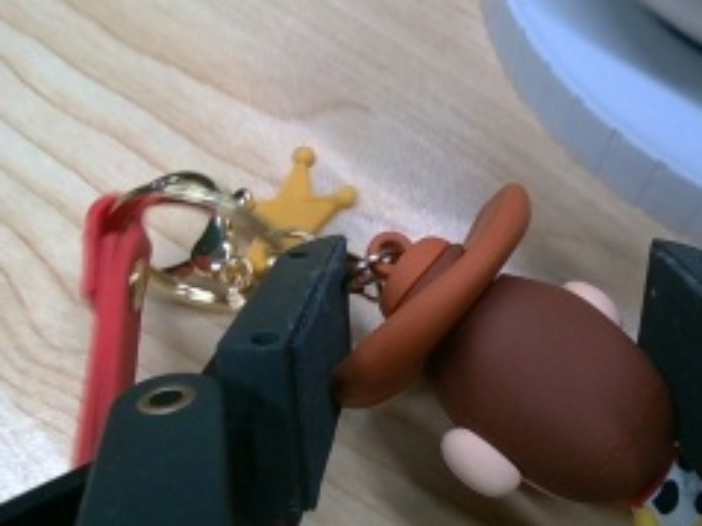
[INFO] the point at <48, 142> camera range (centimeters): 14.4
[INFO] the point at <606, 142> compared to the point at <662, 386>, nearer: point at <662, 386>
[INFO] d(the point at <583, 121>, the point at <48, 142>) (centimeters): 11.0
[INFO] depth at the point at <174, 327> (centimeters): 11.3
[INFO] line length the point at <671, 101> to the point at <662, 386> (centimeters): 6.4
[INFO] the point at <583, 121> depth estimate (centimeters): 11.8
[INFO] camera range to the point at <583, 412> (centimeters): 7.0
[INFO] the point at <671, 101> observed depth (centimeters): 11.4
